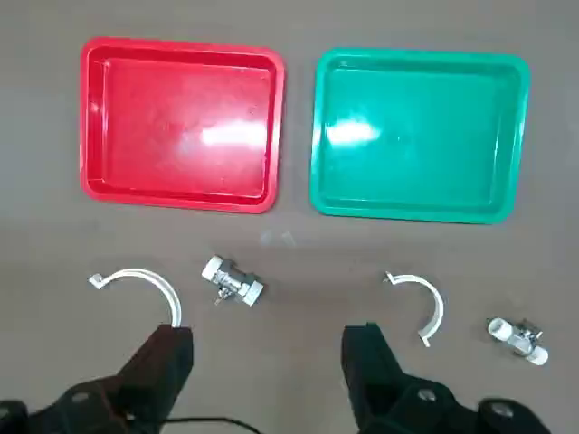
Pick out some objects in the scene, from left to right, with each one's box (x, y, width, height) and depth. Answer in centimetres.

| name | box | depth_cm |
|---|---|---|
| red plastic tray | [81, 38, 204, 175] | 59.0 |
| white curved plastic clip | [89, 269, 93, 58] | 61.4 |
| metal valve fitting | [202, 256, 61, 50] | 57.6 |
| green plastic tray | [310, 49, 220, 174] | 57.9 |
| white curved plastic clip | [386, 273, 58, 74] | 60.2 |

